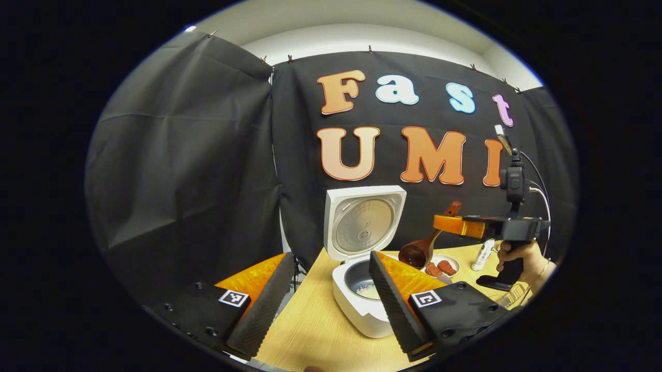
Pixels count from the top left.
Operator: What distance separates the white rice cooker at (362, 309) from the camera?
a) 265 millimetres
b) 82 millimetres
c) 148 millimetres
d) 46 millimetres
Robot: a)
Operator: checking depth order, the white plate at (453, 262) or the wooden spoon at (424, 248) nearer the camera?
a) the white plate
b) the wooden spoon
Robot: b)
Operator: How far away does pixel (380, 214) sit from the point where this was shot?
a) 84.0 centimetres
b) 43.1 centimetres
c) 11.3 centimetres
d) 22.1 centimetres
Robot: b)
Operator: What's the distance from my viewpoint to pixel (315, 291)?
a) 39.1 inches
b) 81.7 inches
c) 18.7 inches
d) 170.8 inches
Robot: c)
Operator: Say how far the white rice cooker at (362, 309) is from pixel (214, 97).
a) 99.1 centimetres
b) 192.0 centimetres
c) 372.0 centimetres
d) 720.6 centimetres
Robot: a)
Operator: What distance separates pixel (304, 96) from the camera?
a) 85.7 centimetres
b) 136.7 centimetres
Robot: a)
